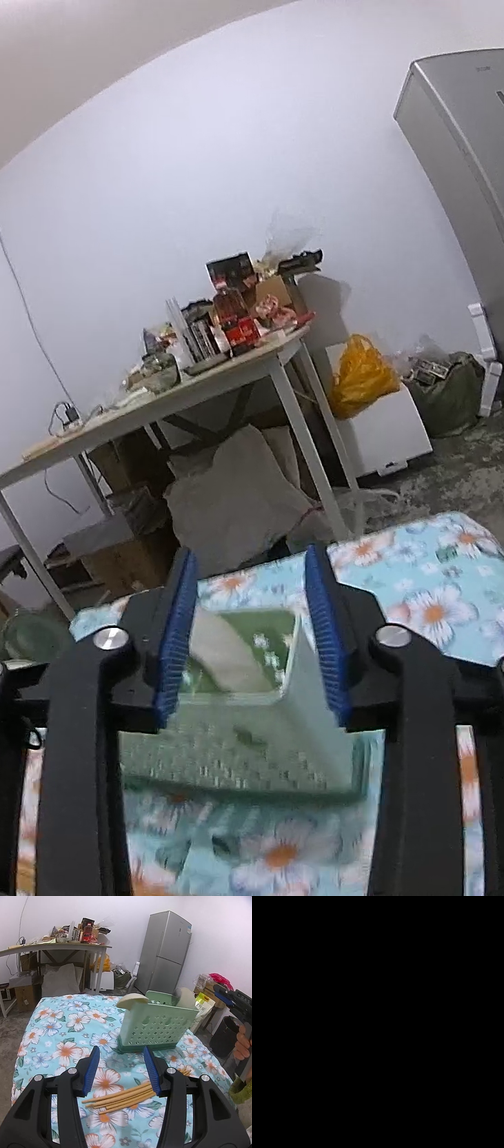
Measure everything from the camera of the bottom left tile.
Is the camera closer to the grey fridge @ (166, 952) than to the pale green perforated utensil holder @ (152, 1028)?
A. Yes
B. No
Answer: B
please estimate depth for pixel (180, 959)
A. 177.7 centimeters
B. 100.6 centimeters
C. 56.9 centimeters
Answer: A
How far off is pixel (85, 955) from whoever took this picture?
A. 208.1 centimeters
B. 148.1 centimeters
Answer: B
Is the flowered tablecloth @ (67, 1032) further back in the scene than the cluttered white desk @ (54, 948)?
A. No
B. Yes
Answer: A
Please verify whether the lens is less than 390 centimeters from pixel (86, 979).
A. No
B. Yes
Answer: B
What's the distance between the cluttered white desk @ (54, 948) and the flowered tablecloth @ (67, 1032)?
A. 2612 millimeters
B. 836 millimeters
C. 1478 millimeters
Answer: B
